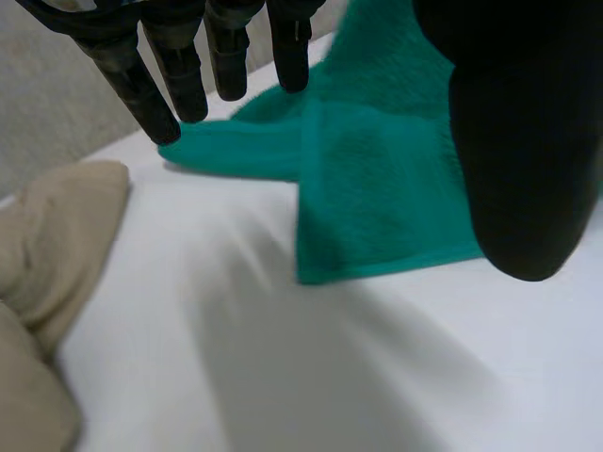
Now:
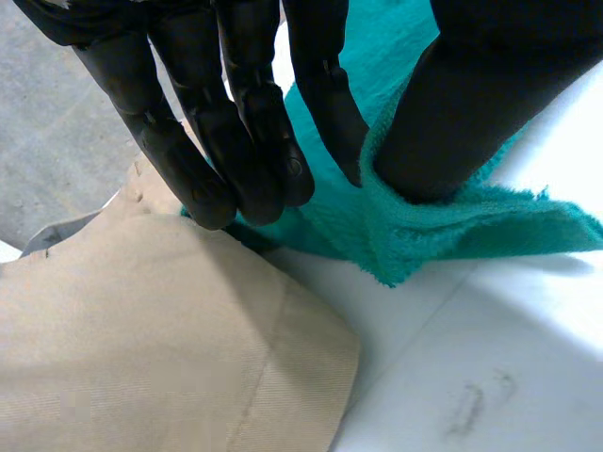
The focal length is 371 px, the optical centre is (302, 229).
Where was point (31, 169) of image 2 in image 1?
out of view
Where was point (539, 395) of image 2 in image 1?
out of view
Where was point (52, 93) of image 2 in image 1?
out of view
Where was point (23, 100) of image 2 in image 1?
out of view
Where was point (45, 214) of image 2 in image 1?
out of view
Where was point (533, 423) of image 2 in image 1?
out of view
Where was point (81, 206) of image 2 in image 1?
out of view
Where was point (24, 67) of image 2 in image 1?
out of view
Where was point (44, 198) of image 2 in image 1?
out of view
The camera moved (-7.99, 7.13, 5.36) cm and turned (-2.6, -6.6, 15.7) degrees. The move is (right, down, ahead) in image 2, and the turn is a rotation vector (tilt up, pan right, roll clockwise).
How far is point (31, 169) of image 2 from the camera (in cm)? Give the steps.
Same point in image 1: out of view, so can't triangulate
Depth ≈ 51.2 cm
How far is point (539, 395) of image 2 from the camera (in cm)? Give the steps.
Same point in image 1: out of view, so can't triangulate
Depth ≈ 11.3 cm
